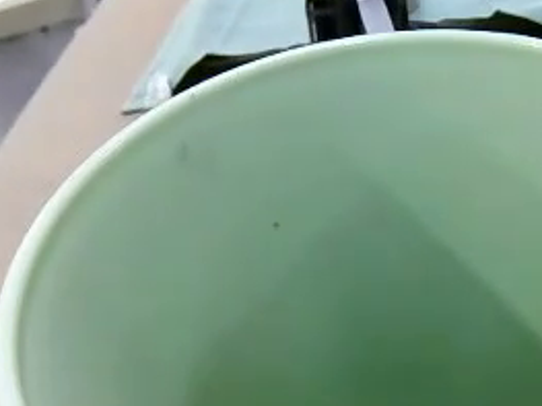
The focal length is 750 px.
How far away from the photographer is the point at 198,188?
0.121 meters

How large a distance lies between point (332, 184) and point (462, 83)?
29 millimetres

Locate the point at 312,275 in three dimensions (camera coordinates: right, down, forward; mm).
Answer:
(7, 13, 136)

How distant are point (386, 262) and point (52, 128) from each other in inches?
18.94

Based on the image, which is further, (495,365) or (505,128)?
(495,365)

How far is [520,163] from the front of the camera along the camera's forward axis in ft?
0.390

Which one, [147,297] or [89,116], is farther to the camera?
[89,116]

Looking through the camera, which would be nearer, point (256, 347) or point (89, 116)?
point (256, 347)

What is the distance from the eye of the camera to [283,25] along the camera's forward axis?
2.010ft

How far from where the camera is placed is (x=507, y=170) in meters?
0.121

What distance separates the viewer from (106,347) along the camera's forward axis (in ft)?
0.350

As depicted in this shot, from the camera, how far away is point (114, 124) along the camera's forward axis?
549mm

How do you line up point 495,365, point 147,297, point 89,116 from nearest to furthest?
point 147,297, point 495,365, point 89,116

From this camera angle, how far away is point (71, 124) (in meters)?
0.569

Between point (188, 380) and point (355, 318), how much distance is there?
3.6 cm

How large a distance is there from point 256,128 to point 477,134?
0.120ft

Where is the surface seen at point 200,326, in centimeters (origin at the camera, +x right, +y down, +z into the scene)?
(-1.2, 2.1, 12.5)

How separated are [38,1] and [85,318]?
3.588 feet

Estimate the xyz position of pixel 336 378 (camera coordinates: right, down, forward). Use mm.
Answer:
(13, 35, 146)

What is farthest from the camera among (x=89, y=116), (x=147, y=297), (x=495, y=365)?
(x=89, y=116)

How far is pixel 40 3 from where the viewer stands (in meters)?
1.096

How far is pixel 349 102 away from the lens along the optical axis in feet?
0.409

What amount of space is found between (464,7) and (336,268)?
49.2cm
